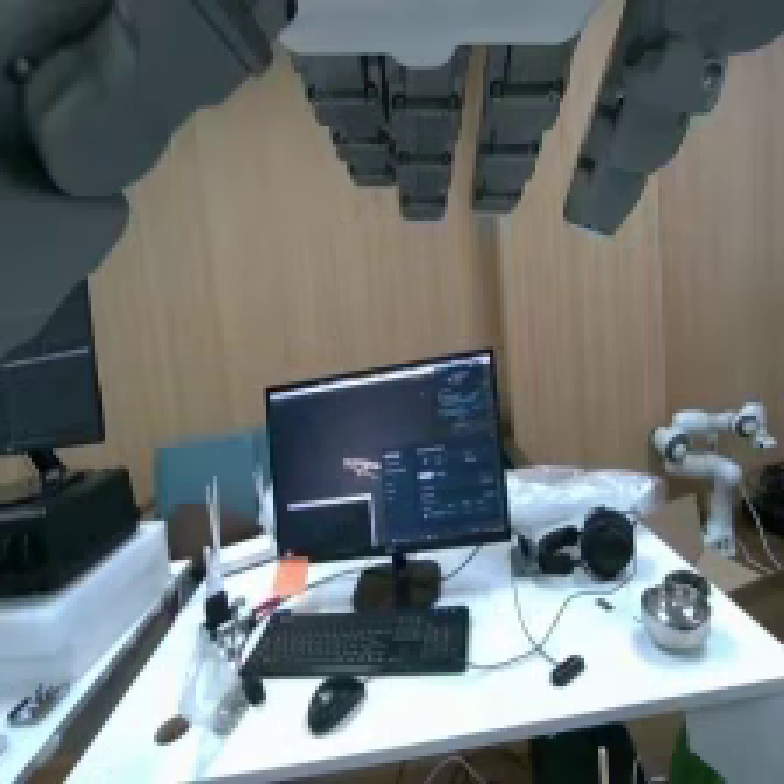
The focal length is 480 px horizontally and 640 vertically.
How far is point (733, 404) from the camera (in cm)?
289.5
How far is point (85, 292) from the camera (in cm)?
107.7
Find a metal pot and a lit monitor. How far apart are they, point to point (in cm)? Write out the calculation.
Metal pot: pixel (677, 610), depth: about 84.5 cm
Lit monitor: pixel (386, 463), depth: about 111.0 cm
Gap in the image plane: about 54.8 cm
Depth gap = 111.0 - 84.5 = 26.5 cm
Straight-line distance = sqrt(gap in the image plane^2 + depth gap^2) = sqrt(54.8^2 + 26.5^2) = 60.9 cm
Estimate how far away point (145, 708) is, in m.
0.902
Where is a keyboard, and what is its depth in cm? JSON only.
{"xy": [358, 642], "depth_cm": 96.5}
